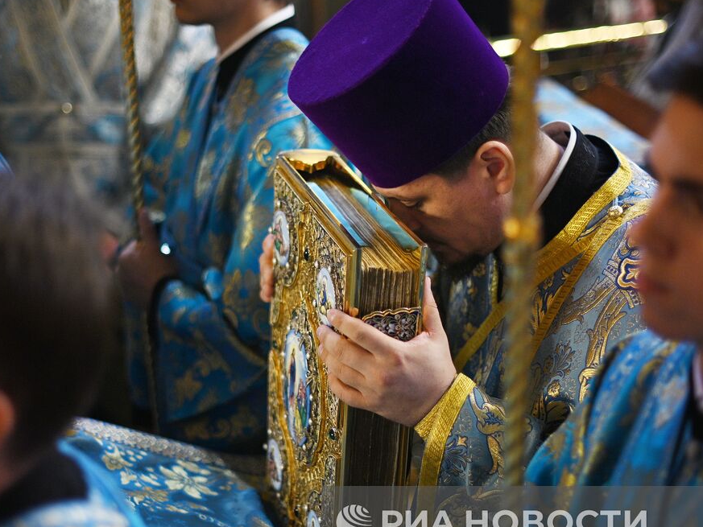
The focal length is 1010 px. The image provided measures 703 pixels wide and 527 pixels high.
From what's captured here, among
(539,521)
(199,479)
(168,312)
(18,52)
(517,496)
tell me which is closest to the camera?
(517,496)

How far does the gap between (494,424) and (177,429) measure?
1138mm

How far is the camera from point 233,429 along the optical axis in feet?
7.64

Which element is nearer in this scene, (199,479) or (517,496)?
(517,496)

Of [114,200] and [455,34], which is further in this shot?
[114,200]

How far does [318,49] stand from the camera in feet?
5.53

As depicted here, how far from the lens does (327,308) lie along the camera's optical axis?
1422 mm

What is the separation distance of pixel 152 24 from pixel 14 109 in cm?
56

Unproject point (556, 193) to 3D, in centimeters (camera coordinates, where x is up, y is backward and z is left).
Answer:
(11, -163, -33)

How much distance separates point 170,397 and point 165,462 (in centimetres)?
56

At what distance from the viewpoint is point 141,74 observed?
3.44m

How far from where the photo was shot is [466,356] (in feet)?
5.68

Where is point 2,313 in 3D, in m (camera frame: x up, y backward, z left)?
(-0.04, -0.85, 0.30)

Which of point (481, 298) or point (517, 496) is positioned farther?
point (481, 298)

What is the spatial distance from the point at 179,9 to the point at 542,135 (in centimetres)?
114

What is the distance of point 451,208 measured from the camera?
5.29 ft

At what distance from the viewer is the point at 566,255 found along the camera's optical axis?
1.62m

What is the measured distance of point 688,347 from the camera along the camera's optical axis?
1.08m

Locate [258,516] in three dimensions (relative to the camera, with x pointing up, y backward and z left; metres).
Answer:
(-0.44, -1.73, 0.16)

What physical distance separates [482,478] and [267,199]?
89 cm

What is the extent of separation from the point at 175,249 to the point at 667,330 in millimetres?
1782

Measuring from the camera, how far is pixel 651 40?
199 inches

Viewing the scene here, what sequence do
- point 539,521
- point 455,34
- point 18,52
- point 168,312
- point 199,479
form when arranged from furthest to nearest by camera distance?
point 18,52 > point 168,312 > point 199,479 > point 455,34 > point 539,521
